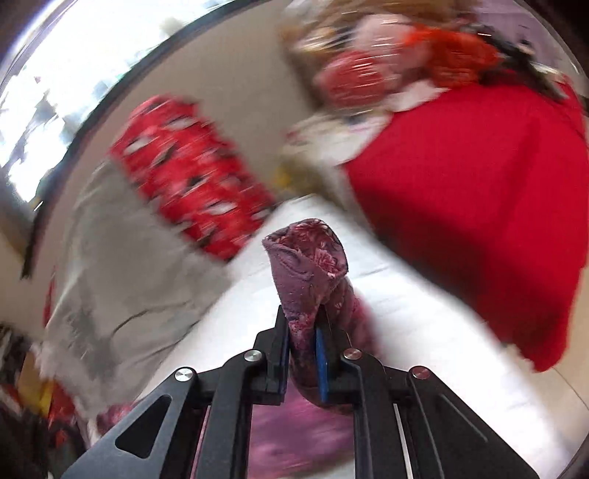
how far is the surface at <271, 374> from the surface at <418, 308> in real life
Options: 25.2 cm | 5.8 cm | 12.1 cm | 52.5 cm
12.1 cm
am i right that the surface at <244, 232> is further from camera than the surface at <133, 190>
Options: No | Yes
Yes
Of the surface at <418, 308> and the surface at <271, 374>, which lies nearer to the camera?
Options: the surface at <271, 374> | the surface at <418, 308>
the surface at <271, 374>
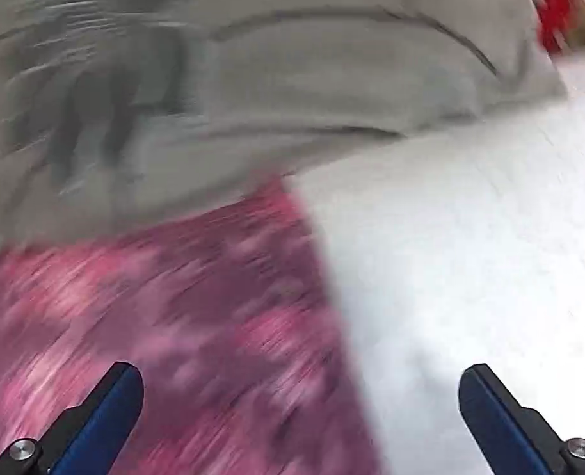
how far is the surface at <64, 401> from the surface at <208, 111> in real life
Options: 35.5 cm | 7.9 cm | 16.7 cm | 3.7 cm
16.7 cm
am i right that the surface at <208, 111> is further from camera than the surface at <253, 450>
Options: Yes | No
Yes
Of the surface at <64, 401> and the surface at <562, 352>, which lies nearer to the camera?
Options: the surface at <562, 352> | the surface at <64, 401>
the surface at <562, 352>
